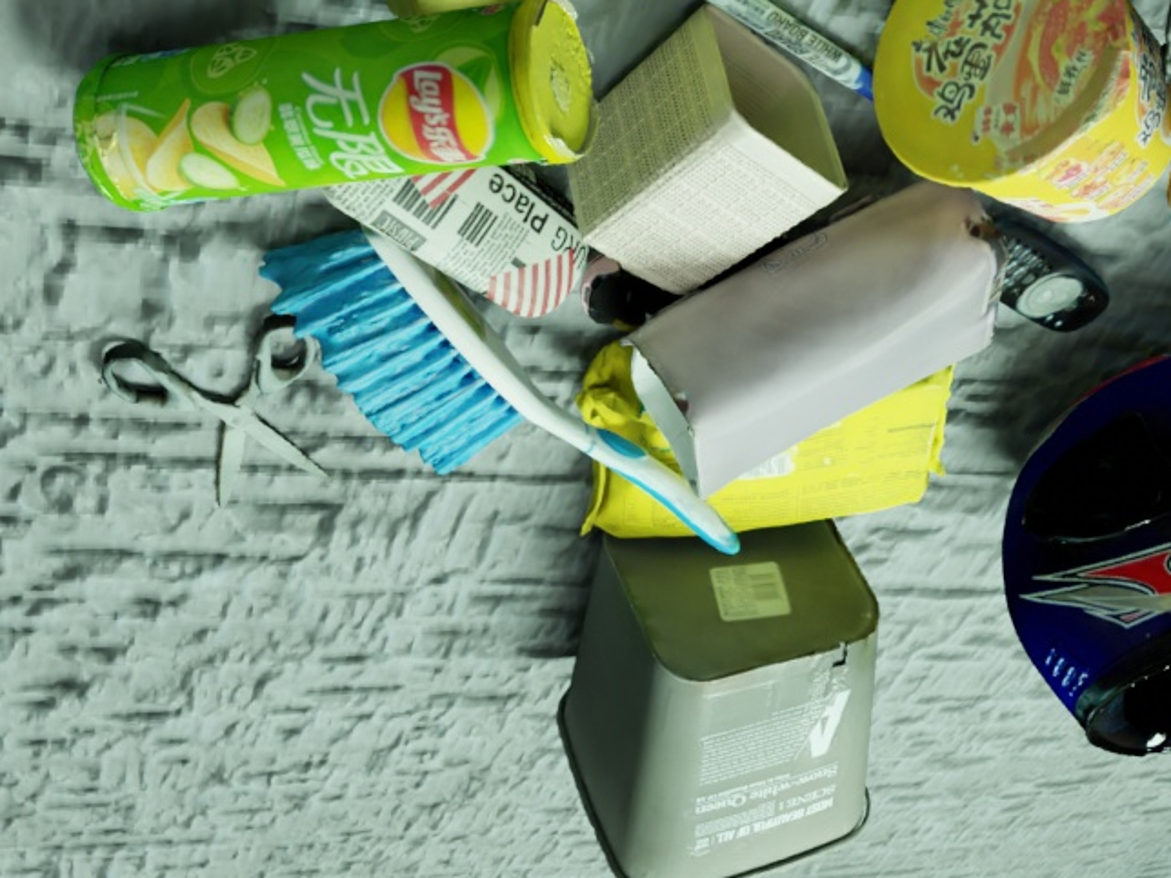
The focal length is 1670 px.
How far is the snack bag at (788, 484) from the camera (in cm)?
104.1
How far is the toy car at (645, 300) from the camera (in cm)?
92.9
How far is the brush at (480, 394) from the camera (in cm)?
92.5
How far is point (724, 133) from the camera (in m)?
0.79
